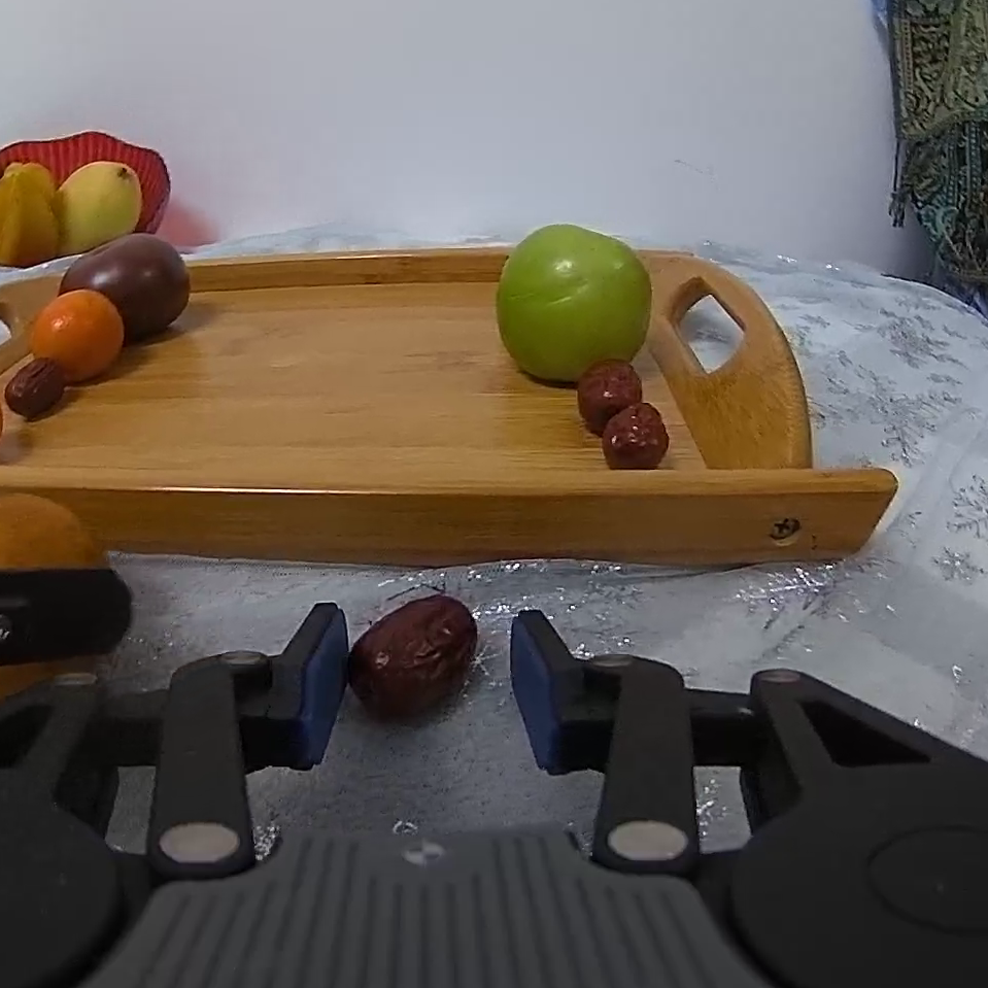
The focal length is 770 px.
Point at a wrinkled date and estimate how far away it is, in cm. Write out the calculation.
Location: (414, 654)
Edge pixels: (355, 694), (476, 625)
Span in pixels = √((476 - 355)² + (694 - 625)²) = 139 px
True span ≈ 3.1 cm
Depth = focal length · true span / span in pixels = 770 · 3.1 / 139 = 17.2 cm
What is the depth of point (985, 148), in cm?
48.3
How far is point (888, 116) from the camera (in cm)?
63.1
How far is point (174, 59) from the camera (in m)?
0.68
